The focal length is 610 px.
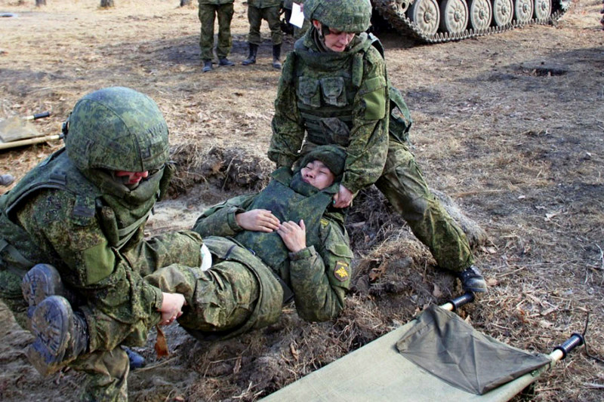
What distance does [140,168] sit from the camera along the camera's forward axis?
2.44 metres

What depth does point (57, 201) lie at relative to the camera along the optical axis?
2379mm

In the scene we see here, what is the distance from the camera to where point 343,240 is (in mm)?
3596

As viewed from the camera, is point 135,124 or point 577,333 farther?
point 577,333

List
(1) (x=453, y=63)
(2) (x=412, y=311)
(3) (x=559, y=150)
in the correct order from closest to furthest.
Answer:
(2) (x=412, y=311)
(3) (x=559, y=150)
(1) (x=453, y=63)

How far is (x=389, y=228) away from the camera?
465 centimetres

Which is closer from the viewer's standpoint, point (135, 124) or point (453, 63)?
point (135, 124)

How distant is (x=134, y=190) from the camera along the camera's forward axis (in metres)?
2.51

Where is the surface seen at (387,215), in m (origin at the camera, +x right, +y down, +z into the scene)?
(0.67, 0.11, 4.81)

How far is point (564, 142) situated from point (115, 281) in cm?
545

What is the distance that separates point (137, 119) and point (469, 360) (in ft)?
6.92

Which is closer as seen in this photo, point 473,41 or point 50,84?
point 50,84

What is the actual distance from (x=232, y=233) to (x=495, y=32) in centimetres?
1139

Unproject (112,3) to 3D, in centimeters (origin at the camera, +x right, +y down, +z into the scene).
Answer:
(-540, -562, 1747)

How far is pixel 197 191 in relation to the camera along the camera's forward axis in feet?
18.5

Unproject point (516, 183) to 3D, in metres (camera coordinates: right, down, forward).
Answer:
(1.97, -0.16, 5.64)

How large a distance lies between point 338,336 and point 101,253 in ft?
5.27

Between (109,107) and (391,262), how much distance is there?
233cm

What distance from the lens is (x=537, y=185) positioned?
5.56 meters

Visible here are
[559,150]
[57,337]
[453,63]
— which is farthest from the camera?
[453,63]

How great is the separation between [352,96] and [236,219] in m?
1.07

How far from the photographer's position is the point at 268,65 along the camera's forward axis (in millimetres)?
10703

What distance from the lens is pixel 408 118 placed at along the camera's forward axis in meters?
4.07
